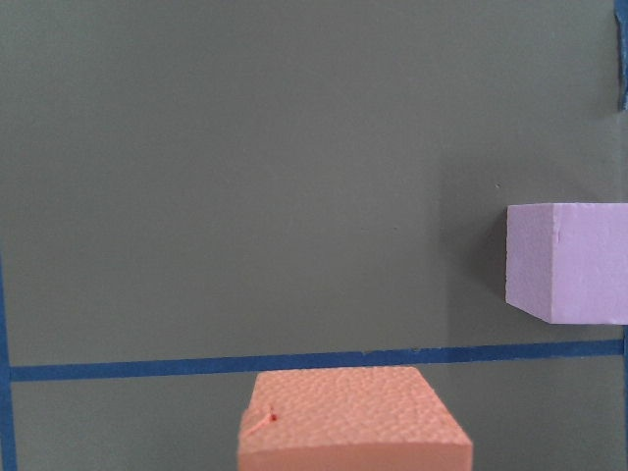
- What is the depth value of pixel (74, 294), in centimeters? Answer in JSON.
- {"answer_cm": 29.4}
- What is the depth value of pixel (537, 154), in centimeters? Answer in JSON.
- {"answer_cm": 28.0}
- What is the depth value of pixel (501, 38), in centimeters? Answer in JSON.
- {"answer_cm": 27.8}
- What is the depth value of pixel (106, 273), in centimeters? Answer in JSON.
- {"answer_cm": 29.2}
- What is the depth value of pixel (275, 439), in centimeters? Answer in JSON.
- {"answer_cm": 10.3}
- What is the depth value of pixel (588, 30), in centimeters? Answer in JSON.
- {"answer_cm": 27.6}
